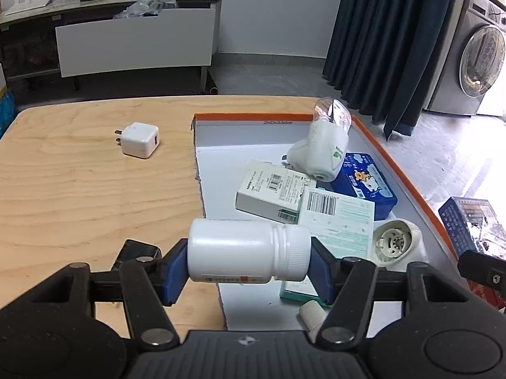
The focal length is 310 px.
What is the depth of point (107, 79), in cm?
136.3
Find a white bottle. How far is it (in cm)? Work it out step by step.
Pixel: (245, 250)
Endpoints: (187, 250), (310, 253)
Size in pixels = √((310 - 187)² + (253 - 250)²) = 123 px
Real size ≈ 5.4 cm
Depth = focal length · real size / size in pixels = 310 · 5.4 / 123 = 13.6 cm
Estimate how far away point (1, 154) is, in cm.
34.1
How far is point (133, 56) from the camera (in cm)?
103.2
